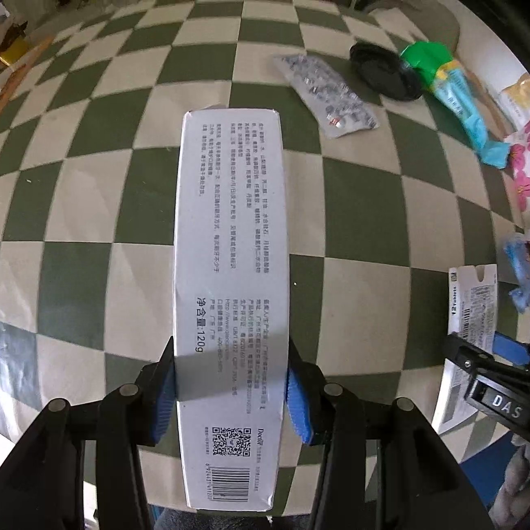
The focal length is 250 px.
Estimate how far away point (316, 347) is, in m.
0.154
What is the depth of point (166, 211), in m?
0.166
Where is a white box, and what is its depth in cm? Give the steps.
Position in the image: (230, 269)
Edges: (174, 310), (288, 310)
Size in the image = 288 - 174 = 114 px
Real size ≈ 4.6 cm
Distance from the camera = focal length * real size / size in the image = 250 * 4.6 / 114 = 10.1 cm
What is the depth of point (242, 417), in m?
0.094
